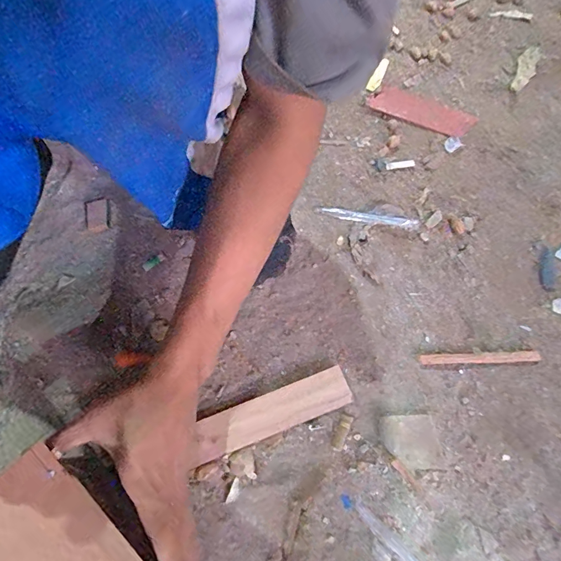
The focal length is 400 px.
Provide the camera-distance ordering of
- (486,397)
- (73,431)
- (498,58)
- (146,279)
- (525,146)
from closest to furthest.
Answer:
1. (73,431)
2. (486,397)
3. (146,279)
4. (525,146)
5. (498,58)

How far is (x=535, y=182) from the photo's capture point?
19.10 inches

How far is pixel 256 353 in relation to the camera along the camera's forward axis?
41.1cm

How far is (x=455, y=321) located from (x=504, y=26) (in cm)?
49.2

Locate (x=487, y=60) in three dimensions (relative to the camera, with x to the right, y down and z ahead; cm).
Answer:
(29.6, -31.5, 57.1)

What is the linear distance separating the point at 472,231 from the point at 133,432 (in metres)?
0.406

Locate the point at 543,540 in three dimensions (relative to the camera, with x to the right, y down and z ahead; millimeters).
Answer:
(226, 223, 343)

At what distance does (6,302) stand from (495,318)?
0.538 metres

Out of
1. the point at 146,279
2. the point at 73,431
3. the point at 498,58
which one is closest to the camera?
the point at 73,431

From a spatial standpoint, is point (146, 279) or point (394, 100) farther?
point (394, 100)

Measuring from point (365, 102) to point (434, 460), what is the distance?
438mm

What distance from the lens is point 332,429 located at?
378 millimetres

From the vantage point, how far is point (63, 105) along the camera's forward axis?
0.290m

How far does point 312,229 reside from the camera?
465 millimetres

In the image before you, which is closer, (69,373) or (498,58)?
(69,373)

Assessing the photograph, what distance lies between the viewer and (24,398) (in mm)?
404

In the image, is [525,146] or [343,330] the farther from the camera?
[525,146]

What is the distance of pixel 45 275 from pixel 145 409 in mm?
245

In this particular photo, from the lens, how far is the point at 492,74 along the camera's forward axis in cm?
56.4

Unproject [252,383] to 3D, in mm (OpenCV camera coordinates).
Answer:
(-29, 103, 400)

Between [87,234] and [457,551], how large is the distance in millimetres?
498

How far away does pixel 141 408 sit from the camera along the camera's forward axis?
0.313 m

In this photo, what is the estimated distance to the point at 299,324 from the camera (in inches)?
16.68
